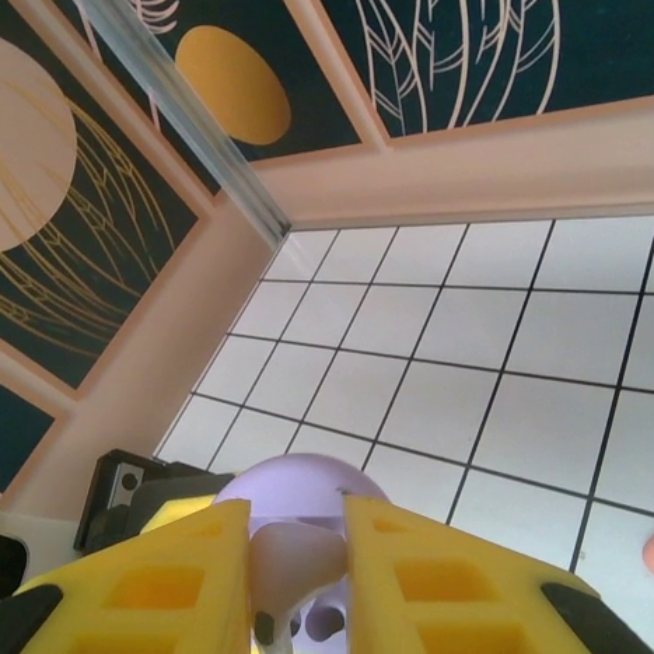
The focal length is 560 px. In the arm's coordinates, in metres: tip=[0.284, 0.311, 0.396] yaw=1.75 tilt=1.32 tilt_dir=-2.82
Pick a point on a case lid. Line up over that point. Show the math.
Case lid: at (289, 482)
Spot straight below the gripper: below the picture
Error right in the picture ≈ -0.010 m
Error up in the picture ≈ 0.019 m
Picture right, in the arm's axes = (cos(yaw), sin(yaw)) = (cos(1.75), sin(1.75)) = (-0.178, 0.984)
Picture up, in the arm's axes = (-sin(yaw), cos(yaw)) = (-0.984, -0.178)
Move = error right × picture right + error up × picture up = -0.010 × (-0.178, 0.984) + 0.019 × (-0.984, -0.178) = (-0.017, -0.013) m
Goal = tip + move = (0.284, 0.311) + (-0.017, -0.013) = (0.267, 0.298) m
Distance to move = √((-0.017)² + (-0.013)²) = 0.021 m
Lined up to begin with (within 0.02 m)? 0.021 ≥ 0.02, so no
